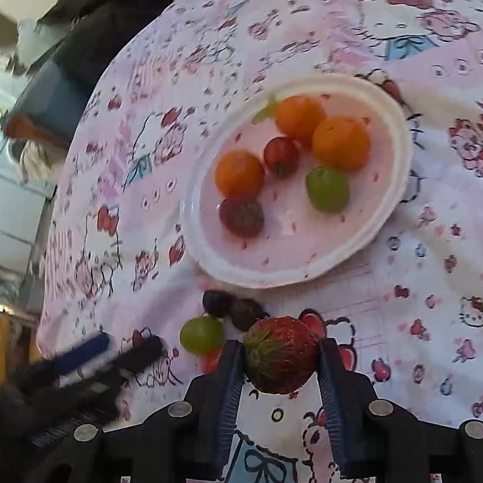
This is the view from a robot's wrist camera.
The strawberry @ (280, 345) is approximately 2.5 cm in width.
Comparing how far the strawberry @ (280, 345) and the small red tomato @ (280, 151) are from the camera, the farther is the small red tomato.
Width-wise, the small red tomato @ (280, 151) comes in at 2.8 cm.
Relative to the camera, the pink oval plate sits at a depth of 23.4 cm.
